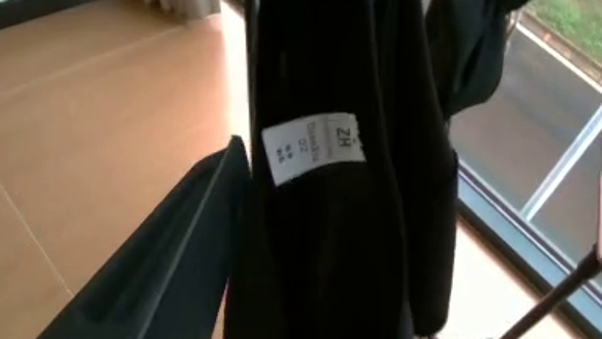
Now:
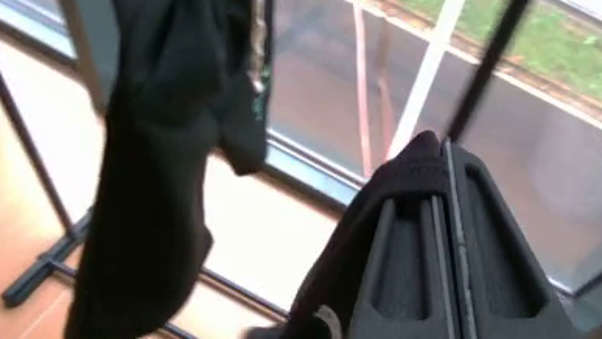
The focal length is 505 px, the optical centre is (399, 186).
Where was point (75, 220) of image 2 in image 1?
hidden
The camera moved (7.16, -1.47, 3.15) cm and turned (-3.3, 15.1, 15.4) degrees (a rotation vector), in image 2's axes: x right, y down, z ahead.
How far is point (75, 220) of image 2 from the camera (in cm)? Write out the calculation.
In image 1: hidden, so can't triangulate
Depth by eye ~ 134.0 cm
